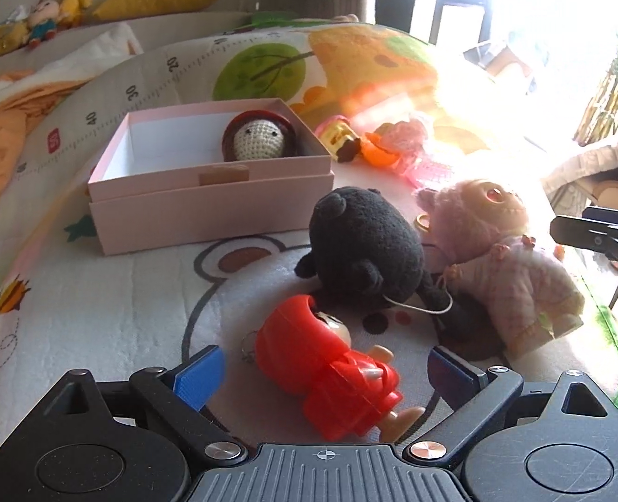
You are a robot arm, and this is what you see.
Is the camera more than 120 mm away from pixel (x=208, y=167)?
yes
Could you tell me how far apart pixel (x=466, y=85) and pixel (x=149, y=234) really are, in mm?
approximately 533 mm
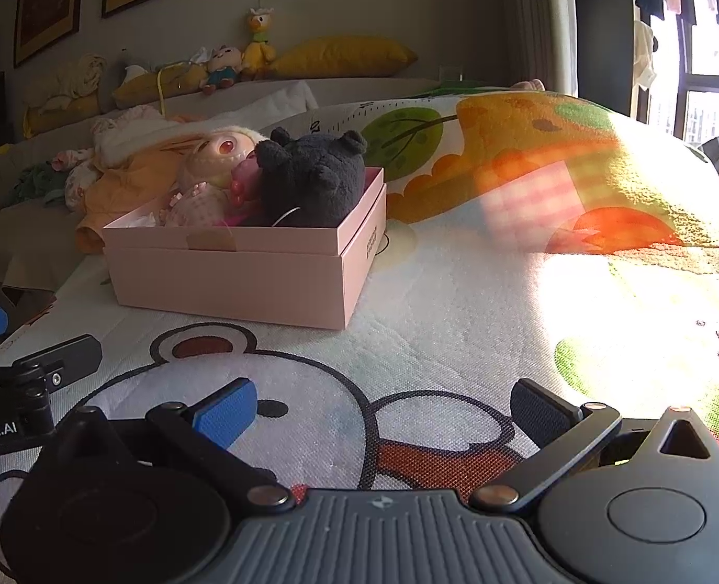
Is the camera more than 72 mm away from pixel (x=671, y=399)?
yes
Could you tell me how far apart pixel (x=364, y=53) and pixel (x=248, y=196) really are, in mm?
approximately 984 mm
